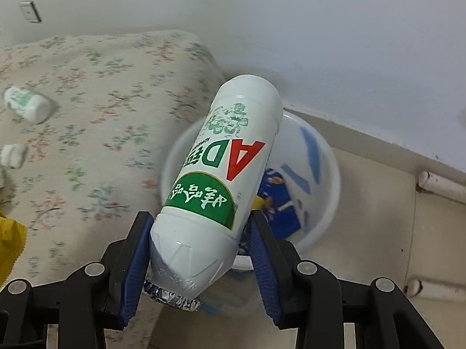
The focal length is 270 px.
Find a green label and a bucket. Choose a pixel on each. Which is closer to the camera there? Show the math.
Green label: pixel (203, 198), depth: about 10.2 cm
Bucket: pixel (324, 188), depth: about 27.2 cm
Depths: 10.2 < 27.2
Answer: green label
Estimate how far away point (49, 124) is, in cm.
32.9
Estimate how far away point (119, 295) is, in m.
0.068
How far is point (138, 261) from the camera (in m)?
0.088
